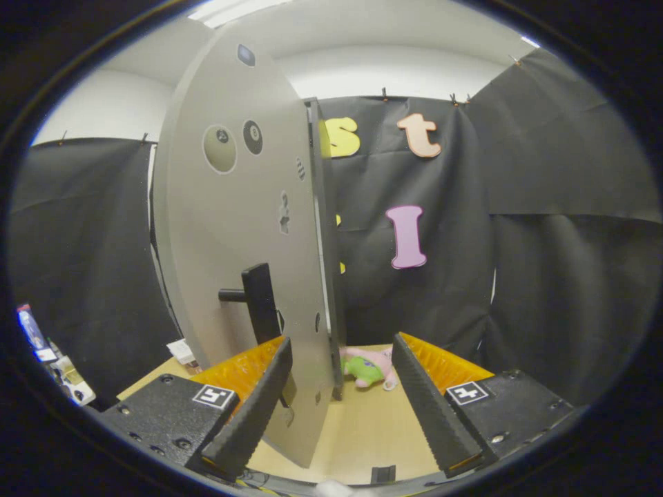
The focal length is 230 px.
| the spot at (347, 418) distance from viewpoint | 18.0 in |
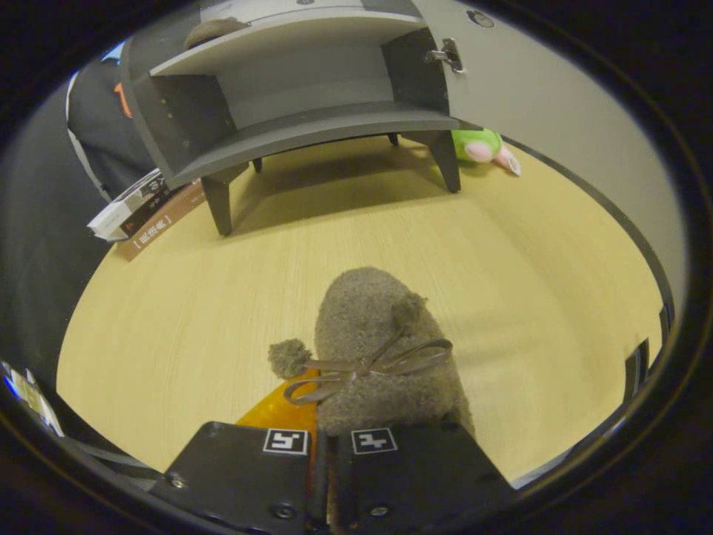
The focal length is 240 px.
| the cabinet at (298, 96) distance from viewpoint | 13.5 in |
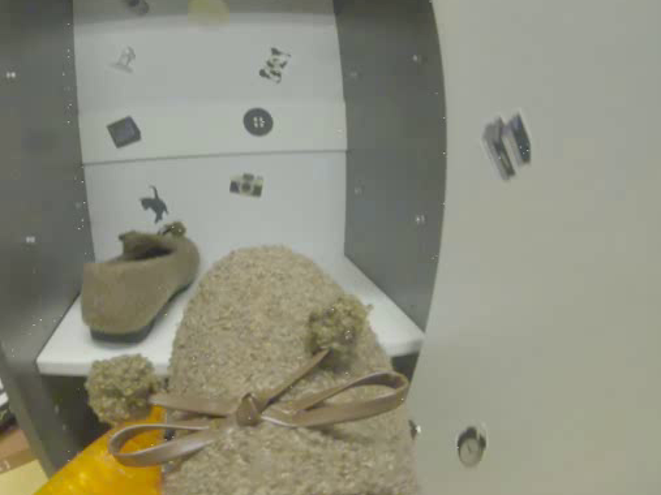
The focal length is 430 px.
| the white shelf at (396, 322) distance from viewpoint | 15.8 in |
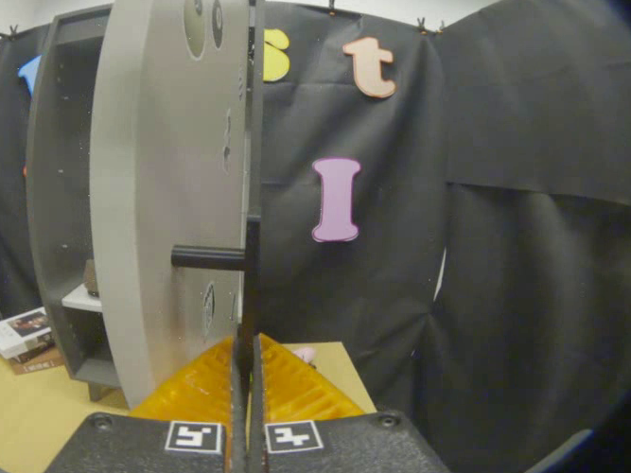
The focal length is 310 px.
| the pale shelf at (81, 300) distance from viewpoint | 17.5 in |
